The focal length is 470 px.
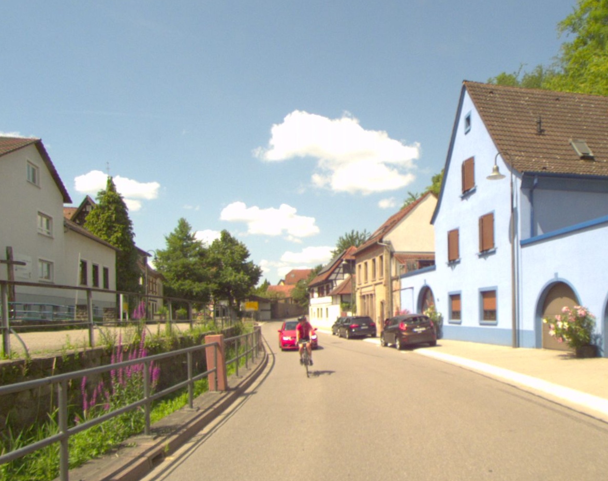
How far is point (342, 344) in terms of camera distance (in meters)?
25.4

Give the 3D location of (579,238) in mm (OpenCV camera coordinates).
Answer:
(8000, -106, 12648)

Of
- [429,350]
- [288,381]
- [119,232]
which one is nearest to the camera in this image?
[288,381]

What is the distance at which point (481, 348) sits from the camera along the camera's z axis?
17.5m

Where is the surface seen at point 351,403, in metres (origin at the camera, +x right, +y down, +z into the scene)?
(0.93, 3.06, 8.52)

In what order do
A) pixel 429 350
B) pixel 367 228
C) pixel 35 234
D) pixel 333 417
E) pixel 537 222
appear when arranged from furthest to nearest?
pixel 367 228 > pixel 35 234 > pixel 429 350 > pixel 537 222 > pixel 333 417

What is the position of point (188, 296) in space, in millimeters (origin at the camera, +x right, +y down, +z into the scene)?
(-15890, 8528, 71467)

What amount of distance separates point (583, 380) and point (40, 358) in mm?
10008

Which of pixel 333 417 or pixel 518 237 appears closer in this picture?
pixel 333 417

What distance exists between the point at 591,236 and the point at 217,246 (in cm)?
7136

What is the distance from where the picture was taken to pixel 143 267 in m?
48.0

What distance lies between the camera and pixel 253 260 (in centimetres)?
8210

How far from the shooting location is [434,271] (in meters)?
25.1

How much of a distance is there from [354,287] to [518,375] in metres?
34.9

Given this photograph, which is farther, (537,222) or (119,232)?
(119,232)

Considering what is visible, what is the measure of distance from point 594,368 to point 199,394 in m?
9.52

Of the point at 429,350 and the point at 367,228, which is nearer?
the point at 429,350

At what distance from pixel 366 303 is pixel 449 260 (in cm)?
1901

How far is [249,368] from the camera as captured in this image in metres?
14.7

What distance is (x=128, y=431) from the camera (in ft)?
19.6

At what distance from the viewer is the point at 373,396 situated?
30.0ft

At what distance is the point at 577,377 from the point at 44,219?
99.6ft

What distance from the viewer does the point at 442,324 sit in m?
23.6
